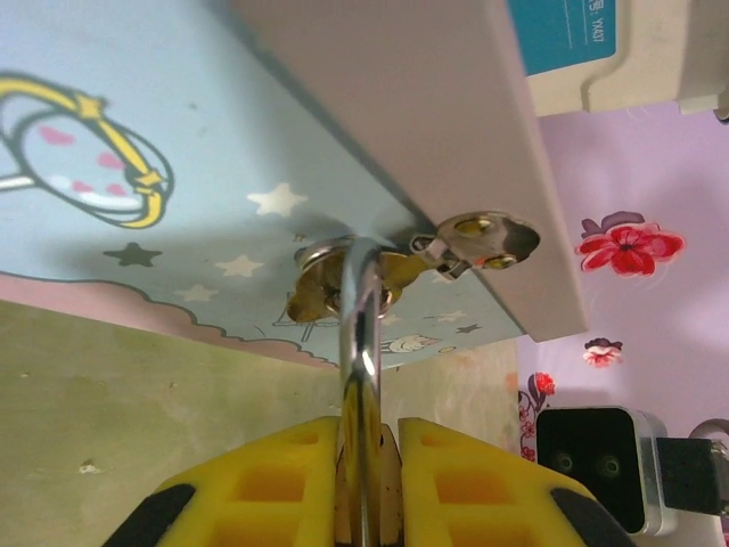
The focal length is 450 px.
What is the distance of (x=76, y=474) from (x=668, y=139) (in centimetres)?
69.7

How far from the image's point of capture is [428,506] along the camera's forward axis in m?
0.060

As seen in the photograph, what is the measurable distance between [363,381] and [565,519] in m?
0.031

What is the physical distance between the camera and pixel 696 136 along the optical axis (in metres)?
0.561

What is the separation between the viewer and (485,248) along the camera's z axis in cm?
7.0

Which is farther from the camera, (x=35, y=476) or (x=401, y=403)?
(x=401, y=403)

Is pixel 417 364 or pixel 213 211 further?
pixel 417 364

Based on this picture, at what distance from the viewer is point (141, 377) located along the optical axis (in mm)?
112

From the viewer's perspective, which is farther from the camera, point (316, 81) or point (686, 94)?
point (686, 94)

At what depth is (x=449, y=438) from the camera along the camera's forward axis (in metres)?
0.080

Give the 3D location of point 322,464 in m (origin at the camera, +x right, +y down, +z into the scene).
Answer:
(-0.007, 0.030, 0.071)

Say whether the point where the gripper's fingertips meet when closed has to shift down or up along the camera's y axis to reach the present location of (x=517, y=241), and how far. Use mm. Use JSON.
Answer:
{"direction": "up", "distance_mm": 35}

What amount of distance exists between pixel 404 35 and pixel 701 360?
2.075 feet

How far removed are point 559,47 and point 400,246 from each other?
0.185m

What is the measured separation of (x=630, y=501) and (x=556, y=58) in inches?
7.44

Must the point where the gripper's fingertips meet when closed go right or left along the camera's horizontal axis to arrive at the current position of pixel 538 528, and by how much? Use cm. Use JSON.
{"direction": "right", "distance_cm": 2.1}

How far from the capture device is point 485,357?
0.415 metres

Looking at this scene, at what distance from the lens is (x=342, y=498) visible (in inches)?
2.54

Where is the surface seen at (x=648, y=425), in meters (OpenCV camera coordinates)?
(0.101, 0.054, 0.158)

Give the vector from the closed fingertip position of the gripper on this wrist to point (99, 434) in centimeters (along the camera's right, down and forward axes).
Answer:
(-6.1, 0.7, 0.6)

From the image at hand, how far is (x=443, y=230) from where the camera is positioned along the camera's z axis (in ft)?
0.222

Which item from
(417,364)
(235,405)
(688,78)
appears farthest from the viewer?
(417,364)

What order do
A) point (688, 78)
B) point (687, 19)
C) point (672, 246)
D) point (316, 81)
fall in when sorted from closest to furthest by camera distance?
point (316, 81) → point (687, 19) → point (688, 78) → point (672, 246)

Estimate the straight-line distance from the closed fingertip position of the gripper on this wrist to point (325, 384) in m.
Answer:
0.090

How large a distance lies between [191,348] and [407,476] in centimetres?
8.0

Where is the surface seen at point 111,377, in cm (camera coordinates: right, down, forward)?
(-6.0, 2.5, 10.5)

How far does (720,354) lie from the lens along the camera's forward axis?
0.512m
